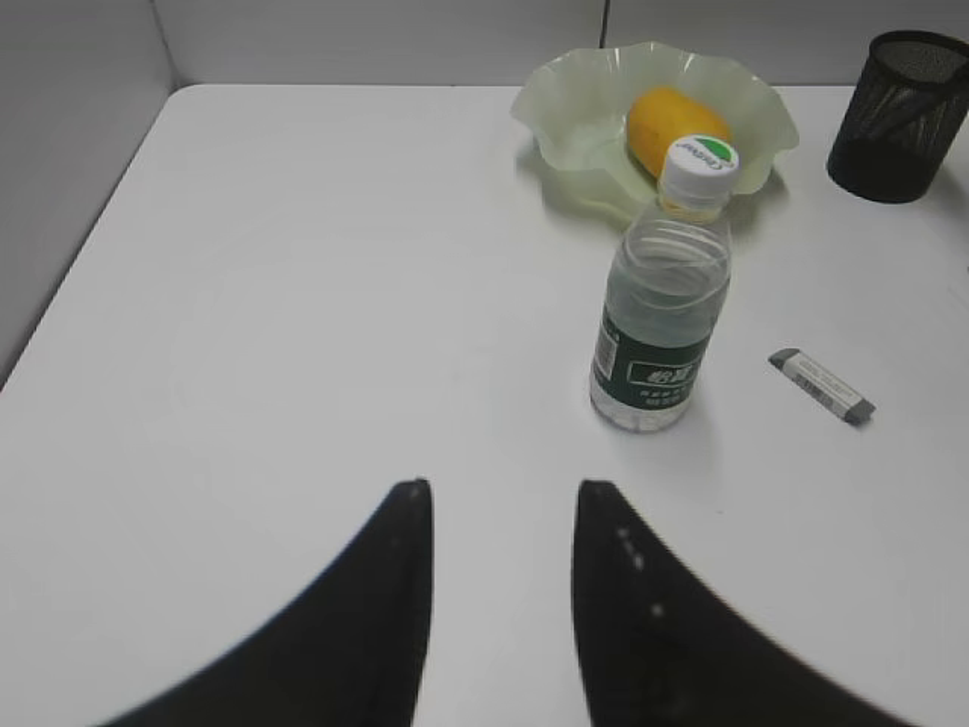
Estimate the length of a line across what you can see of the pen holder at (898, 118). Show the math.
True span ~ 12.6 cm
Edge pixels: (873, 201), (935, 33)
Span in pixels = sqrt((935 - 873)**2 + (201 - 33)**2) = 179 px
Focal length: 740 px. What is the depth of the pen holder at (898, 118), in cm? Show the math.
Distance = focal length * true span / span in pixels = 740 * 12.6 / 179 = 52.1 cm
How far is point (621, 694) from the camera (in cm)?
8.5
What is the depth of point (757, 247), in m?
0.526
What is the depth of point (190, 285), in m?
0.497
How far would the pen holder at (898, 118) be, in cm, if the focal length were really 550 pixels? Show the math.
Distance = focal length * true span / span in pixels = 550 * 12.6 / 179 = 38.7 cm
